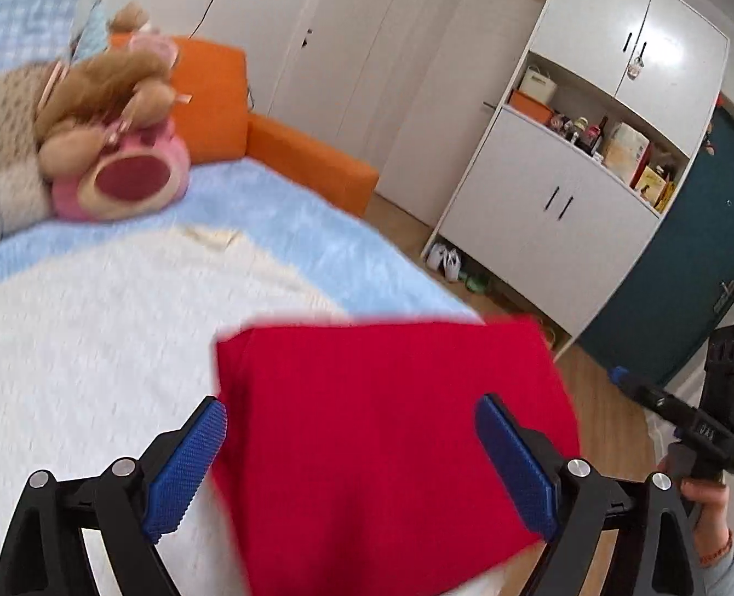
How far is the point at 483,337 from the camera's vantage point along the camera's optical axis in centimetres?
30.5

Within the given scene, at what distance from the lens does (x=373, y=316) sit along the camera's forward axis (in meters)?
0.57

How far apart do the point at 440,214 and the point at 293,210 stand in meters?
1.71

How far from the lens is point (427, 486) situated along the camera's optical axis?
203 millimetres

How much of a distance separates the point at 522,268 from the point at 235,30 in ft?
5.69

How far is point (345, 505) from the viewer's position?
0.18 meters

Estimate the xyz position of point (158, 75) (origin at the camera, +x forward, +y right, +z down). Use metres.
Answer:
(0.515, -0.449, -0.499)

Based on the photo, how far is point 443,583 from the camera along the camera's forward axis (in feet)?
0.53

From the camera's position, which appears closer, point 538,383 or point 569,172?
point 538,383

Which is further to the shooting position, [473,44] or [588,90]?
[473,44]

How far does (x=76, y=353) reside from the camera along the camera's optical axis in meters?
0.31

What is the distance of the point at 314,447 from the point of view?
0.663 ft

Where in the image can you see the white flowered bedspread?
(43,368)

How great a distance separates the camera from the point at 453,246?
188.9 cm

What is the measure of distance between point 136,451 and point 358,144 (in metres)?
2.19

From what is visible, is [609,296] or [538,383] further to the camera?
[609,296]

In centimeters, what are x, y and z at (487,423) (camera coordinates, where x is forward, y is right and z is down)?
(10.4, 4.2, 4.2)

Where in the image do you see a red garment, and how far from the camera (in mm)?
(388, 456), 210 mm

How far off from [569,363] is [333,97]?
212.2 centimetres
